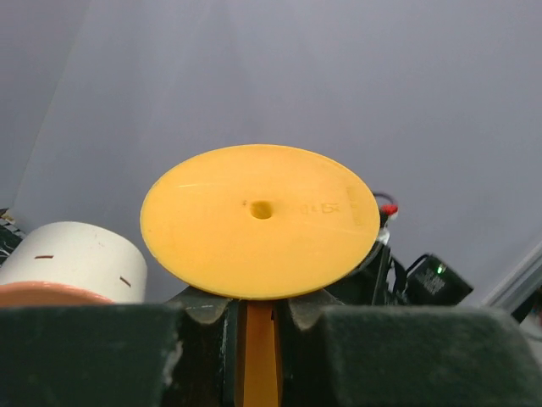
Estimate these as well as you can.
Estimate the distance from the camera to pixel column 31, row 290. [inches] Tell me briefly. About 15.9 inches from the camera.
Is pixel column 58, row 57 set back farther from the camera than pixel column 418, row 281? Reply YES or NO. YES
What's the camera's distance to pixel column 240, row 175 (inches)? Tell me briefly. Approximately 4.5 inches.
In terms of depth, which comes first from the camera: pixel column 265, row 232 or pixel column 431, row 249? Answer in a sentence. The nearer one is pixel column 265, row 232.
